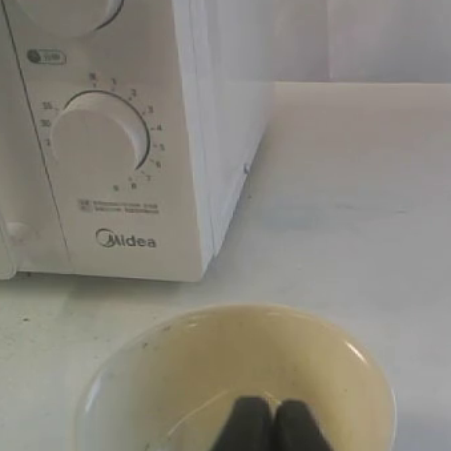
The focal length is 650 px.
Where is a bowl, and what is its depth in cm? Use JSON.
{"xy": [153, 414], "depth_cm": 30.8}
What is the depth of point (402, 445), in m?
0.309
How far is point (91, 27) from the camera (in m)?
0.292
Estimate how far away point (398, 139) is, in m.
0.587
